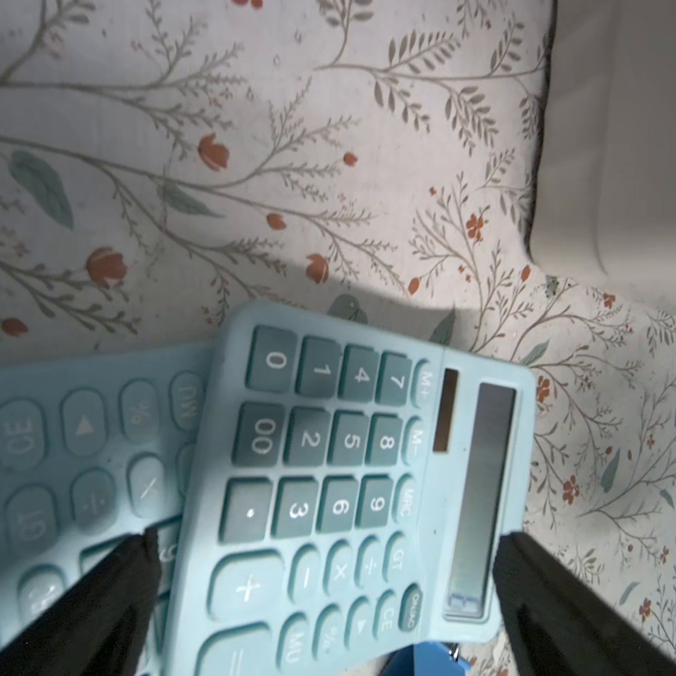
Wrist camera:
How far to the left or right of where the gripper is pointing is the blue calculator at pixel (357, 487)? A rough figure will do.

Approximately 13 millimeters to the right.

70 millimeters forward along the gripper axis — would that still leave it short of the blue calculator at pixel (357, 487)?

no

